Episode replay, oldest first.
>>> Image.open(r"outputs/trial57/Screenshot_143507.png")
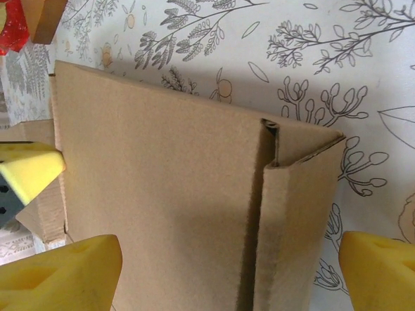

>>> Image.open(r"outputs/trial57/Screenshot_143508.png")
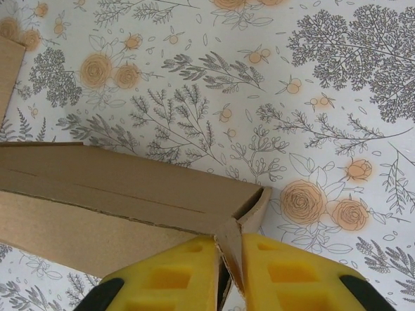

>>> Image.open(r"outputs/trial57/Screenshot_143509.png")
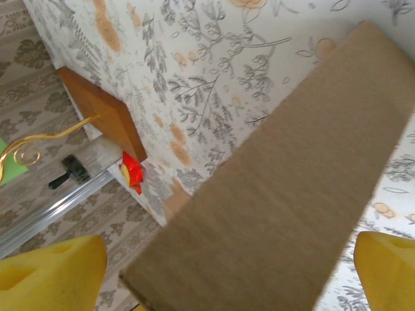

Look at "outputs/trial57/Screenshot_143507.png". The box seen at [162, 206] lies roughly 0.035 meters from the fingertips.
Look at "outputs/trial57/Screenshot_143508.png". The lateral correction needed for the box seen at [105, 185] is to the left.
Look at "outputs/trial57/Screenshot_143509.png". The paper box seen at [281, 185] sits 0.080 meters from the camera.
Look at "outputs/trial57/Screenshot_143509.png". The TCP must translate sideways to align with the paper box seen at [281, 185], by 0.015 meters right.
